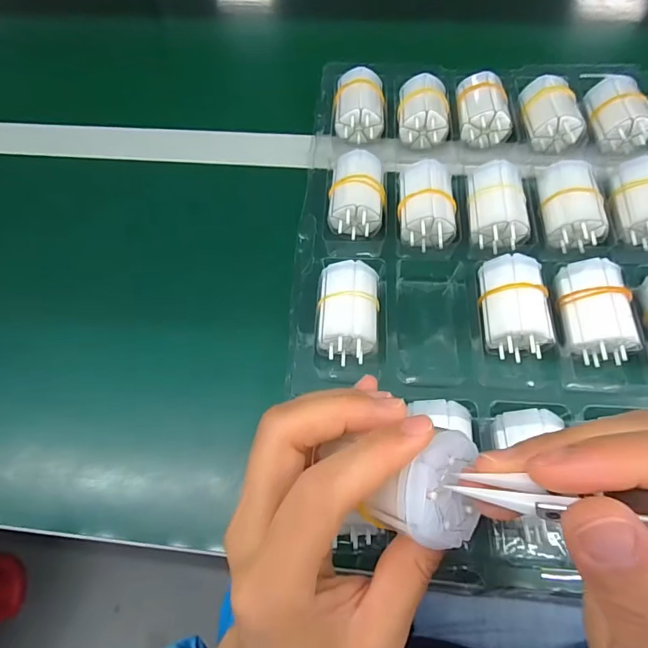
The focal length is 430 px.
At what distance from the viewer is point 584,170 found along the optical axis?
0.305 metres

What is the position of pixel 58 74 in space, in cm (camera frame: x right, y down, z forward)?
(-65.7, -61.7, 107.4)

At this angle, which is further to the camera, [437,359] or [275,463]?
[437,359]

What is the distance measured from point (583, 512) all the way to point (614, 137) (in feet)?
1.119

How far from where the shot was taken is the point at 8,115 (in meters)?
1.031

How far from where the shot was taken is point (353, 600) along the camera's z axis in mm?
153

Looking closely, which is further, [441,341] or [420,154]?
[420,154]

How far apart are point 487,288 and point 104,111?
1257 millimetres

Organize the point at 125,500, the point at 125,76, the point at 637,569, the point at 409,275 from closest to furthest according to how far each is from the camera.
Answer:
the point at 637,569 → the point at 125,500 → the point at 409,275 → the point at 125,76

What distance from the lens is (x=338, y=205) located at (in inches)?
12.23

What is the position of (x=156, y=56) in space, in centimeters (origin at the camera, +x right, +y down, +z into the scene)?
(-47.8, -76.1, 123.4)

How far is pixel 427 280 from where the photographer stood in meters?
0.318

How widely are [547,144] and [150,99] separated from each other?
1.247m

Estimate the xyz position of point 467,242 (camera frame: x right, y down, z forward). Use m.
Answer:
(0.104, -0.059, 0.314)

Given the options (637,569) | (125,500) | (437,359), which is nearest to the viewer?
(637,569)

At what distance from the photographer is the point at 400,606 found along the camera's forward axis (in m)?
0.153

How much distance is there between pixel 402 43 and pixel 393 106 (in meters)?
0.319

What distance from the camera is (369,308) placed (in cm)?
27.5

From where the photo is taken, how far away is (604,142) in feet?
1.137

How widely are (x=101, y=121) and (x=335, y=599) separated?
1354mm

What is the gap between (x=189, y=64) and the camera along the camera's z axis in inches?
51.17

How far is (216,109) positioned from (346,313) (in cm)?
137.1

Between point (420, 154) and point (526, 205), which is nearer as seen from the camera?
point (526, 205)
